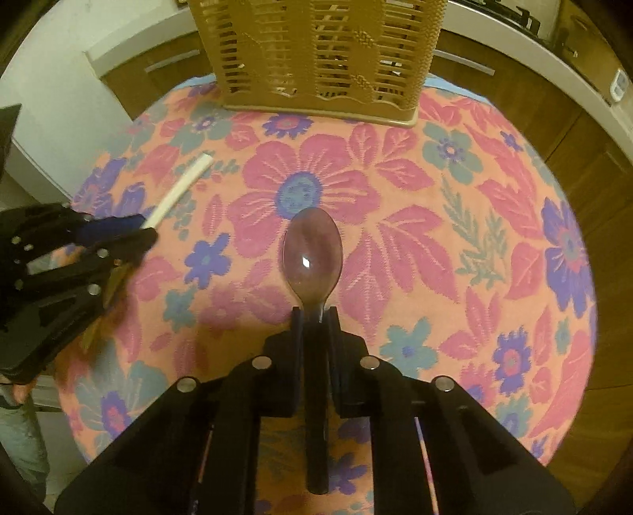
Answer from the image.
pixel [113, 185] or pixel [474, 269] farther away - Pixel [113, 185].
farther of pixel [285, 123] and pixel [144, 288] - Pixel [285, 123].
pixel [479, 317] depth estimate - 12.4 cm.
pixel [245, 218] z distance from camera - 15.3 cm.
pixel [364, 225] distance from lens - 14.7 cm.
